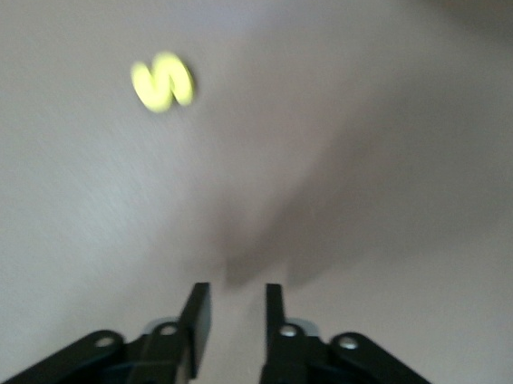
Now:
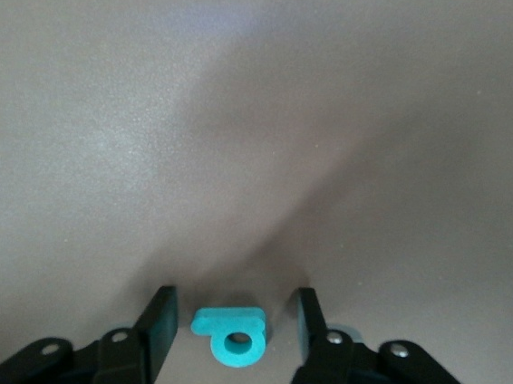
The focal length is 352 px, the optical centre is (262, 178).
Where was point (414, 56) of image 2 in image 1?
[256, 202]
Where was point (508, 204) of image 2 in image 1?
[358, 301]
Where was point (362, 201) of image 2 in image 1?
[238, 315]
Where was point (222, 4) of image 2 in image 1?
[98, 186]
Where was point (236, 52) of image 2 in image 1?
[116, 220]
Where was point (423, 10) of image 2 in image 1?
[256, 166]
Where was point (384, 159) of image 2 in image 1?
[249, 282]
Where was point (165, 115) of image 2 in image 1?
[71, 272]
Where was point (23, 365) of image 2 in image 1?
on the gripper
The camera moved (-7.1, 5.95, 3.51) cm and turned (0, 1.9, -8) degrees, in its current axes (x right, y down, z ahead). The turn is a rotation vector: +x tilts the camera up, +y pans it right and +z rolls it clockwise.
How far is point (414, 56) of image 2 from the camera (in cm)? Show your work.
Same point in image 1: (256, 202)
Lens distortion: small
Without the rotation = (256, 202) rotated by (0, -1.9, 8) degrees = (241, 200)
Parallax in x = 241 - 414 = -173 px
Pixels from centre = 241 - 262 = -21 px
Depth = (focal length * move right - pixels from centre * move ahead) / parallax = (352 * (-7.1) - (-21) * 3.51) / (-173) = (-2499.2 - (-73.71)) / (-173) = -2425.49 / (-173) = 14.0 cm
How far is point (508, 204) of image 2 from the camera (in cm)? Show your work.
Same point in image 1: (358, 301)
Lens distortion: small
Without the rotation = (358, 301) rotated by (0, -1.9, 8) degrees = (328, 311)
Parallax in x = 328 - 508 = -180 px
Pixels from centre = 328 - 262 = 66 px
Depth = (focal length * move right - pixels from centre * move ahead) / parallax = (352 * (-7.1) - 66 * 3.51) / (-180) = (-2499.2 - 231.66) / (-180) = -2730.86 / (-180) = 15.2 cm
